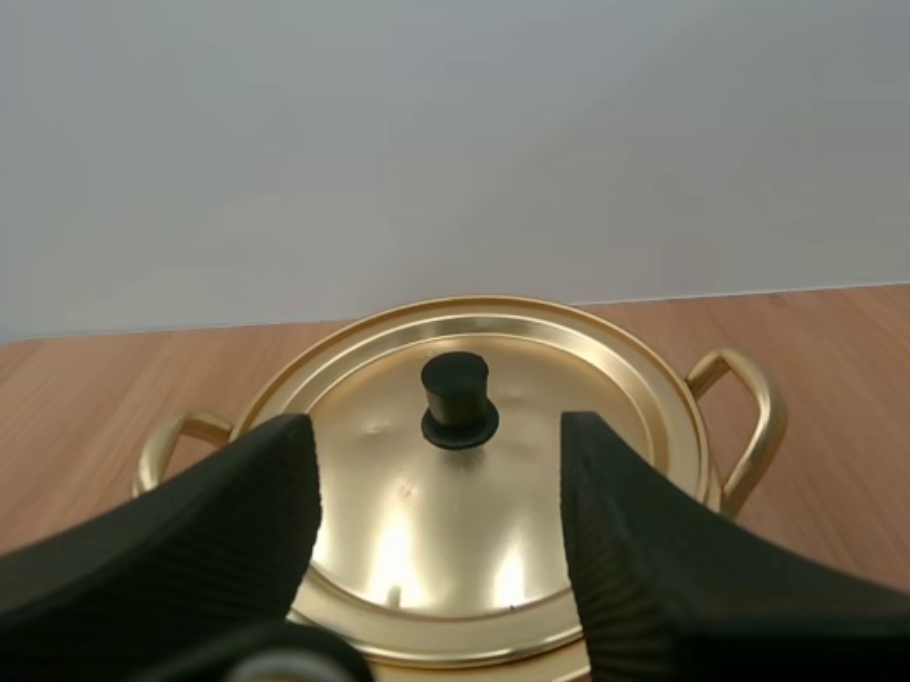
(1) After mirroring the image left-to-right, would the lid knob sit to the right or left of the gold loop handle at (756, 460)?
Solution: right
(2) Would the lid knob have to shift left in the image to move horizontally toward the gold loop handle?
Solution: no
